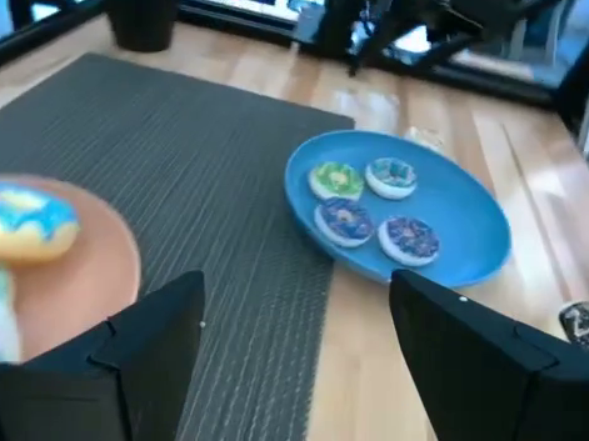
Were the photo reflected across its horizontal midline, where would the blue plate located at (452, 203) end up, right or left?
Right
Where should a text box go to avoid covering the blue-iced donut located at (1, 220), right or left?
Right
